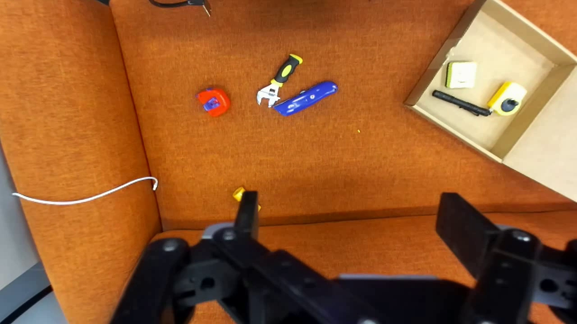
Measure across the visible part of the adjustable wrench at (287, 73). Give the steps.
Real span ~ 10.9 cm
Edges: (266, 98), (301, 58)
Span in pixels = sqrt((301 - 266)**2 + (98 - 58)**2) = 53 px
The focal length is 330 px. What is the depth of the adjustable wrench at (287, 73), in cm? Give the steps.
Distance = focal length * real span / span in pixels = 330 * 10.9 / 53 = 67.9 cm
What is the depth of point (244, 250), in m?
0.11
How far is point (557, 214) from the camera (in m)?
0.78
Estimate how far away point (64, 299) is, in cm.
67.8
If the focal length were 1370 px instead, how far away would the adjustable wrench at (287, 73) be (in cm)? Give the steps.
Distance = focal length * real span / span in pixels = 1370 * 10.9 / 53 = 281.8 cm
